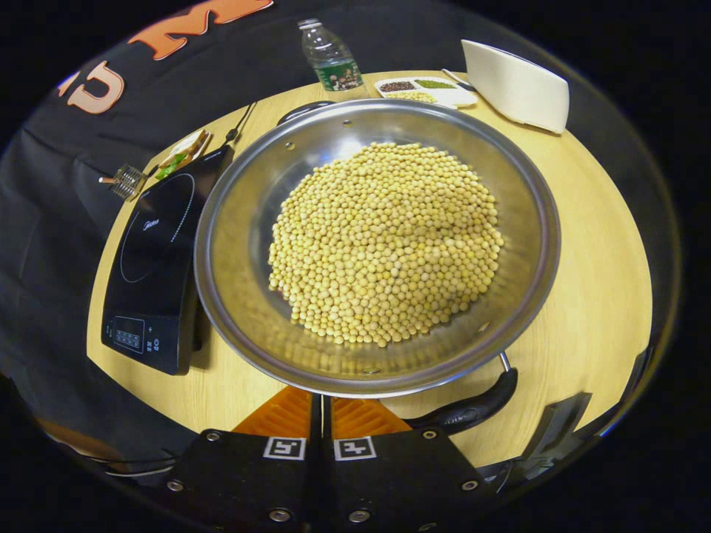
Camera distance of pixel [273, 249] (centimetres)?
21.4 cm
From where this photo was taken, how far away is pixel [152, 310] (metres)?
0.188 m
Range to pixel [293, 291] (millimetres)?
193 mm
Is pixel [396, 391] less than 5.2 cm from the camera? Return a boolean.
false
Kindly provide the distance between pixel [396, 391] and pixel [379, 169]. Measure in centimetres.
20.6 cm
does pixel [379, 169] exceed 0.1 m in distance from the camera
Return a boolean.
true
